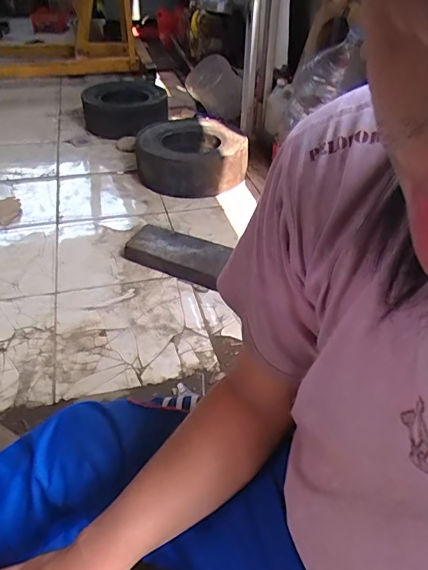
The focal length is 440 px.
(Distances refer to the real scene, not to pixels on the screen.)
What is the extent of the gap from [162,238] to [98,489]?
3.175ft

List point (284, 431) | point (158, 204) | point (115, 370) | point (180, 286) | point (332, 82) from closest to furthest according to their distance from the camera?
1. point (284, 431)
2. point (115, 370)
3. point (180, 286)
4. point (332, 82)
5. point (158, 204)

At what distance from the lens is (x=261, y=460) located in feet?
1.65

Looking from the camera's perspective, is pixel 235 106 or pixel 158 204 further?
pixel 235 106

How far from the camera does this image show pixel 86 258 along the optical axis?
4.753ft

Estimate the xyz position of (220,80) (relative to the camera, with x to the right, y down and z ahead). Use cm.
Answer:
(3.3, -105.1, 228.1)

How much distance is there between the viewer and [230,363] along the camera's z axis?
3.739 feet

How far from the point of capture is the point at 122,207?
179.0 centimetres

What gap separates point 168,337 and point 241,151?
0.91 m

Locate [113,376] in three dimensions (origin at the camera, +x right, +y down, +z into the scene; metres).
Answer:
(-0.249, 0.226, 1.095)

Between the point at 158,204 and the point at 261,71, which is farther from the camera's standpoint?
the point at 261,71

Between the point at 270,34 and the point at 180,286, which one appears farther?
the point at 270,34

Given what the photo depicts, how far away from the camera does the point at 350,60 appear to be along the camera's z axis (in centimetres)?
153.3

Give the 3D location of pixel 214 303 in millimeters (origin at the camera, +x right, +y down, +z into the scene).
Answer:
(0, 56, 1311)

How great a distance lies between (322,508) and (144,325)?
0.92 metres

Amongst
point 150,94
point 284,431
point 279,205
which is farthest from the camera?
point 150,94

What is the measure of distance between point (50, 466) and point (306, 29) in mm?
2215

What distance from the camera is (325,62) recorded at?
1525 millimetres

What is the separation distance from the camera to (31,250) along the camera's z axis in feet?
4.87

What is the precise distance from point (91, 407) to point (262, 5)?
1.73 metres

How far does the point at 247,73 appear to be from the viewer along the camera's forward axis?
192.4cm

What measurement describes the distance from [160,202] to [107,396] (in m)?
0.94

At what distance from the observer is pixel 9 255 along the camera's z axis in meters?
1.47
